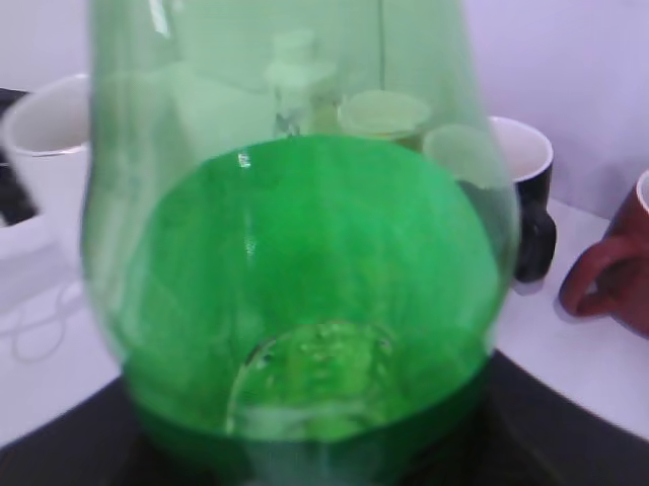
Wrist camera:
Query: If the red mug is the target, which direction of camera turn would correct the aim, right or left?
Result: right
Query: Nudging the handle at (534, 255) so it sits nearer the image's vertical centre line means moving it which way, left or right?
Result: left
